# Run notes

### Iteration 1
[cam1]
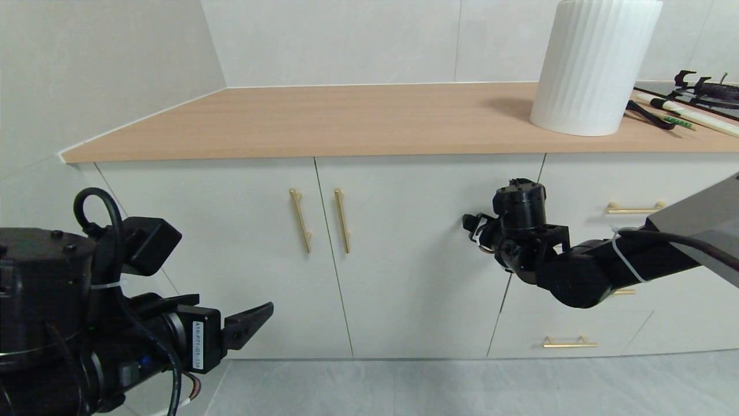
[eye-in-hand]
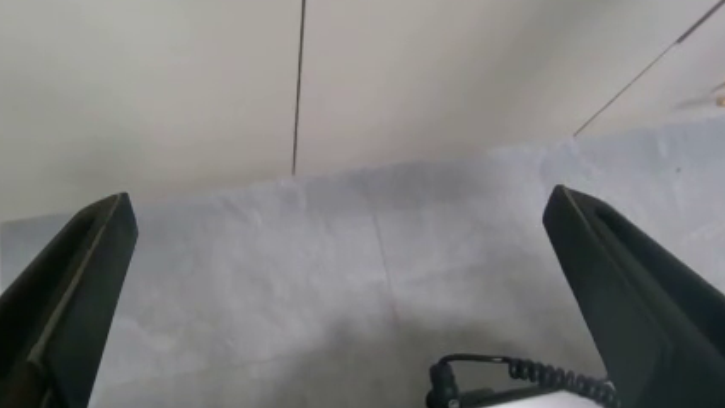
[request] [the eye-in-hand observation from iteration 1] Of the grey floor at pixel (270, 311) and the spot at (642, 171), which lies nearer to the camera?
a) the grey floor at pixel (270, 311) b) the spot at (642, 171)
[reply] a
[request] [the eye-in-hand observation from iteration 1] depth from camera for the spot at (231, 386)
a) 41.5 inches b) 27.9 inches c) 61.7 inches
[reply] b

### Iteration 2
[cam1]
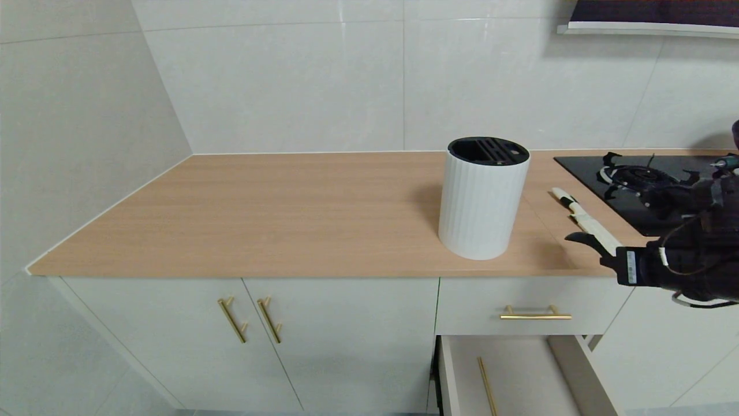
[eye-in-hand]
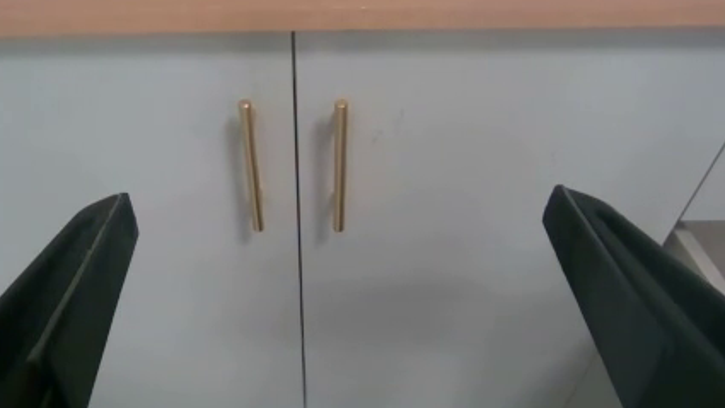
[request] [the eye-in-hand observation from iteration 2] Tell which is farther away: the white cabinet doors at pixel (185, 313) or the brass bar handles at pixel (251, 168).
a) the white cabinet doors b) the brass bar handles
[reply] a
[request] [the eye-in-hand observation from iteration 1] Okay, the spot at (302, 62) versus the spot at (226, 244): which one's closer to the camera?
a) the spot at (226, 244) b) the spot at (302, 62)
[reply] b
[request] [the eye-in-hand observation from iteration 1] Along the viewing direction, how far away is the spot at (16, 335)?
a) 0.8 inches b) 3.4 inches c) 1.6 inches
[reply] b
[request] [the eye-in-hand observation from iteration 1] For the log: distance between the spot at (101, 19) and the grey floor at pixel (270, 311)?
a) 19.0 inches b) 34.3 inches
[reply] a
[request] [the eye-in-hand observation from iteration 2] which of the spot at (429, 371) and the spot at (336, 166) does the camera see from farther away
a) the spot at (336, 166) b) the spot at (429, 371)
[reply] b
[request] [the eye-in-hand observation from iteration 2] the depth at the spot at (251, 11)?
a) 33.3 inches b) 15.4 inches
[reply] b
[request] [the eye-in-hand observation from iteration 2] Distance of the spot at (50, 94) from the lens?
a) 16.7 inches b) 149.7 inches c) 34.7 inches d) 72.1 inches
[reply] a
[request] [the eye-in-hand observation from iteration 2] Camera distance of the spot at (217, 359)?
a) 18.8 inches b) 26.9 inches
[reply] b
